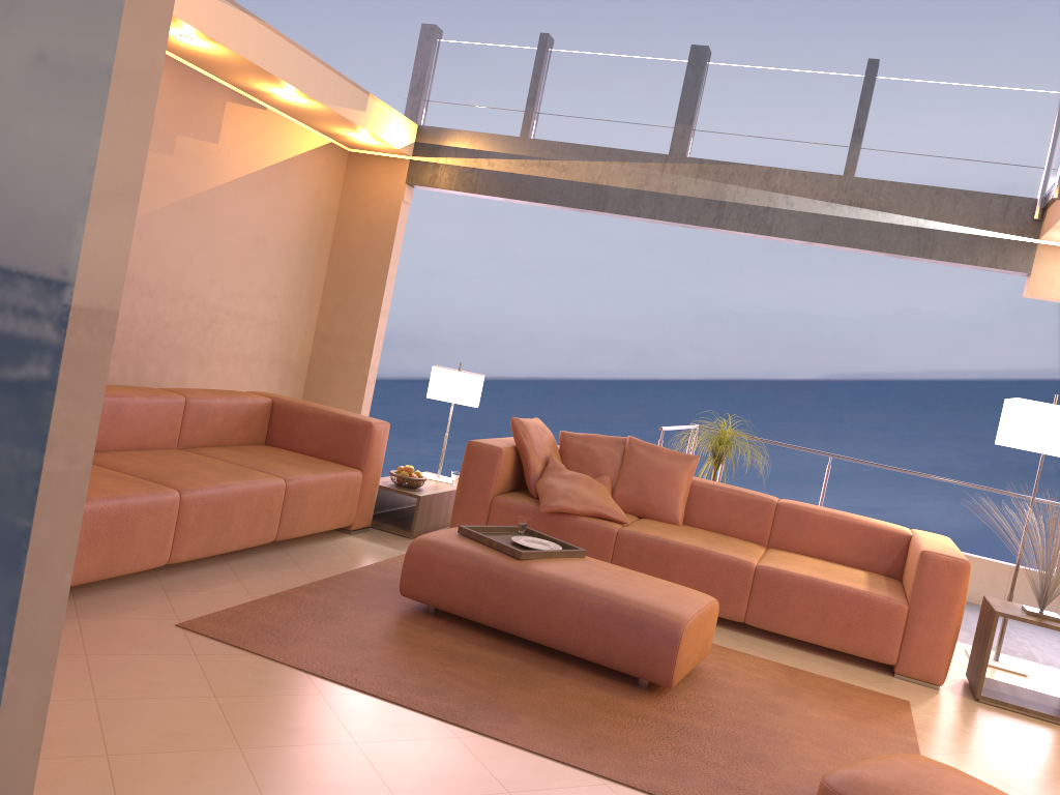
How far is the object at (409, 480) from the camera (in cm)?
568.0
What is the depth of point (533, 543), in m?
4.23
